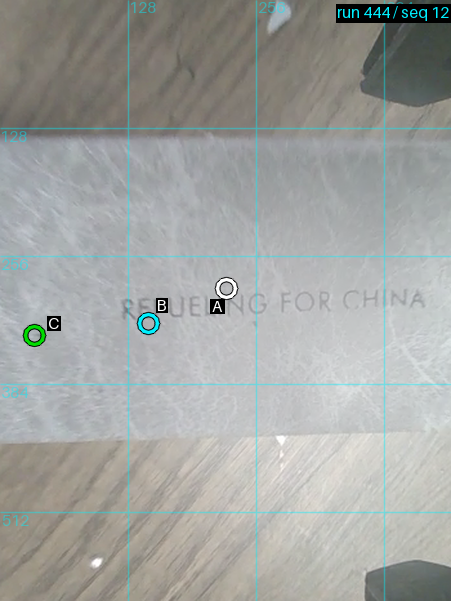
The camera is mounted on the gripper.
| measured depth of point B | 10.8 centimeters |
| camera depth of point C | 10.6 centimeters |
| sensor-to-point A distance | 10.9 centimeters |
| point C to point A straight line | 4.2 centimeters |
